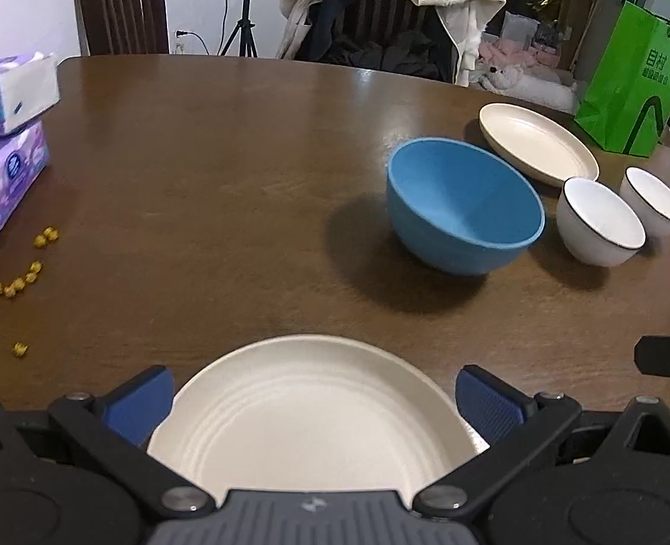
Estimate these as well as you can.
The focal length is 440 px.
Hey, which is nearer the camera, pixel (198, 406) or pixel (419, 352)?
pixel (198, 406)
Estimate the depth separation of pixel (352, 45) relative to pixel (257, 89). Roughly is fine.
694 millimeters
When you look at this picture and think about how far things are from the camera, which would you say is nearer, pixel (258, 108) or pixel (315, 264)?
pixel (315, 264)
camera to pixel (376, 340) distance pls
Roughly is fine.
341 millimeters
